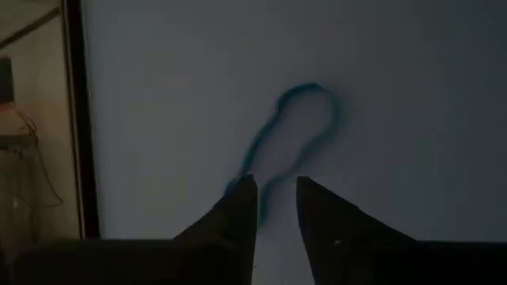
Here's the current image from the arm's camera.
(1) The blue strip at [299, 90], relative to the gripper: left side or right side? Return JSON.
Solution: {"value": "right"}
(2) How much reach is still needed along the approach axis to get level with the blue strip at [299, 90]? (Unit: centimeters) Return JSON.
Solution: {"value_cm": 12}
